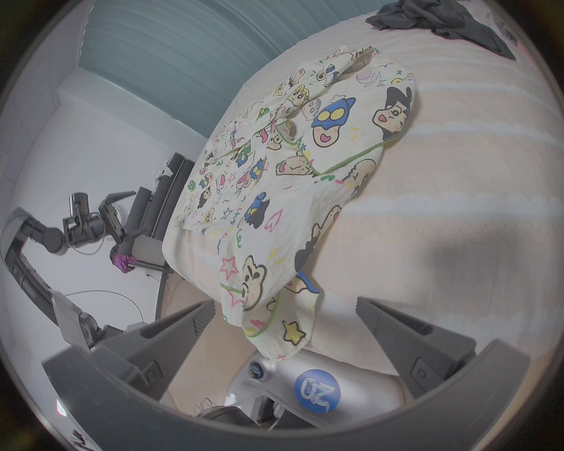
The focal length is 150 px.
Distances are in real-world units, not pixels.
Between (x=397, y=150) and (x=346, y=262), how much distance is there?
10.5 centimetres

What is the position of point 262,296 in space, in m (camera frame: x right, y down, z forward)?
(-0.014, 0.052, 0.105)

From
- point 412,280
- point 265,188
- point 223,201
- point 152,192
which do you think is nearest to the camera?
point 412,280

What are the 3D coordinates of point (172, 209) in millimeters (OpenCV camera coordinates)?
(-1439, -220, 1722)

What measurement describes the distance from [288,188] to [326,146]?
5.5 centimetres

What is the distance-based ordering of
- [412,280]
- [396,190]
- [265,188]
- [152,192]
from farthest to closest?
[152,192] > [265,188] > [396,190] > [412,280]

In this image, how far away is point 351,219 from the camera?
0.370ft

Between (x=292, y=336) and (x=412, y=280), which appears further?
(x=292, y=336)

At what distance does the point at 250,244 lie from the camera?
0.15 metres

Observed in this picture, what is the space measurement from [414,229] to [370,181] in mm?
51

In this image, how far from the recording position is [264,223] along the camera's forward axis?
14.4cm

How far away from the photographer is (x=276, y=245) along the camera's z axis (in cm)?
11.9

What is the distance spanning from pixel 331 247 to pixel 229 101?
2.11 m

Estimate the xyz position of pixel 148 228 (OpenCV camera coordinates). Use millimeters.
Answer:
(-1643, 28, 1490)

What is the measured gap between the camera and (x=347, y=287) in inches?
3.88

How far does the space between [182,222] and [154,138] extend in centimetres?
215.5

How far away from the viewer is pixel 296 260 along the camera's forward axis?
10.9cm

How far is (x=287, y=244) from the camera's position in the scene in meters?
0.11

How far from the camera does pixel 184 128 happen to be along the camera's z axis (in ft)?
5.75

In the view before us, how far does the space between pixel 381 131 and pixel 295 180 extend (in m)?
0.09

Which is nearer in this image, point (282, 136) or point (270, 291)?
point (270, 291)

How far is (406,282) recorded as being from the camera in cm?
7.5

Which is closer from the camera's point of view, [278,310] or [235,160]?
[278,310]
